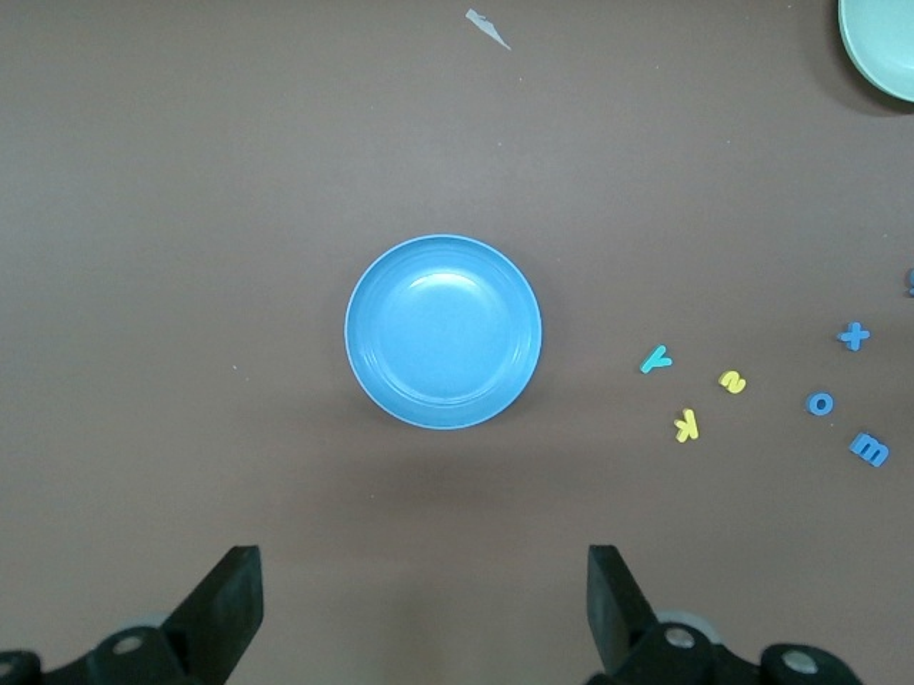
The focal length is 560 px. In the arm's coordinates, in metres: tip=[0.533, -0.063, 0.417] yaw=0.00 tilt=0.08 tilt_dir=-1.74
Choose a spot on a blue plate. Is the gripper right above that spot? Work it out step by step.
Blue plate: at (443, 331)
Where the gripper would land: (457, 339)
Error right in the image ≈ -0.015 m
Error up in the image ≈ 0.009 m
Image right, in the arm's axes = (cos(yaw), sin(yaw)) = (cos(0.00), sin(0.00)) = (1.000, 0.000)
Image up, in the arm's axes = (-sin(yaw), cos(yaw)) = (0.000, 1.000)
Move = error right · image right + error up · image up = -0.015 · (1.000, 0.000) + 0.009 · (0.000, 1.000) = (-0.015, 0.009) m
Target = tip + move = (0.533, -0.063) + (-0.015, 0.009) = (0.518, -0.054) m
Distance to move = √((-0.015)² + 0.009²) = 0.017 m
Lined up (within 0.02 m)? 0.017 < 0.02, so yes
